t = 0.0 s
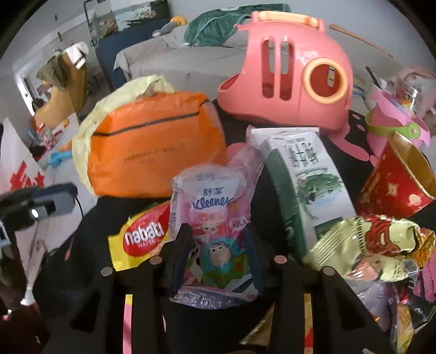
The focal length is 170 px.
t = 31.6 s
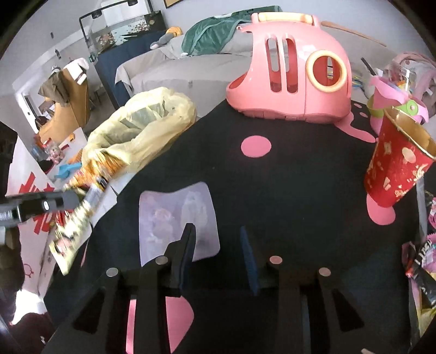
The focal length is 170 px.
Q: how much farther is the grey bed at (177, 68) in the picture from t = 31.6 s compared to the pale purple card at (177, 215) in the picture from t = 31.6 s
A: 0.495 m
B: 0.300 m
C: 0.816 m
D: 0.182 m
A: C: 0.816 m
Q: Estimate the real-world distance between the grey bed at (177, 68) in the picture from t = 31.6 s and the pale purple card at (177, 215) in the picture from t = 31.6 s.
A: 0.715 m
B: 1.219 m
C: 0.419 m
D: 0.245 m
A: B: 1.219 m
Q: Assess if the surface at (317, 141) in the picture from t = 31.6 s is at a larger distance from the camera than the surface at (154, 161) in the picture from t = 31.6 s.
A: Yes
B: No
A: B: No
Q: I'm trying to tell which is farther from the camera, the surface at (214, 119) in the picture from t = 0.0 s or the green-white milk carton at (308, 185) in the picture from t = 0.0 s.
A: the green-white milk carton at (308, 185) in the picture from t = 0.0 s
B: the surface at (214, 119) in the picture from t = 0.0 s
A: B: the surface at (214, 119) in the picture from t = 0.0 s
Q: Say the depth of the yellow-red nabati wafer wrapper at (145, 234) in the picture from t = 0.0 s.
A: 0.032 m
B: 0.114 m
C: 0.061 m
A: B: 0.114 m
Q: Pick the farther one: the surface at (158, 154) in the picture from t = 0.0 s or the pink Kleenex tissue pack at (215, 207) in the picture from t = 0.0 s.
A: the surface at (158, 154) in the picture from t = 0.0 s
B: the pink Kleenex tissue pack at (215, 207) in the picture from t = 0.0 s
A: A: the surface at (158, 154) in the picture from t = 0.0 s
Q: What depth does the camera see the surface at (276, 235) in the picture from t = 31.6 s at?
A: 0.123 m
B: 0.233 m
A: A: 0.123 m
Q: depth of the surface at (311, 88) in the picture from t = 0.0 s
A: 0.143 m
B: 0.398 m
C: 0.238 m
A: A: 0.143 m
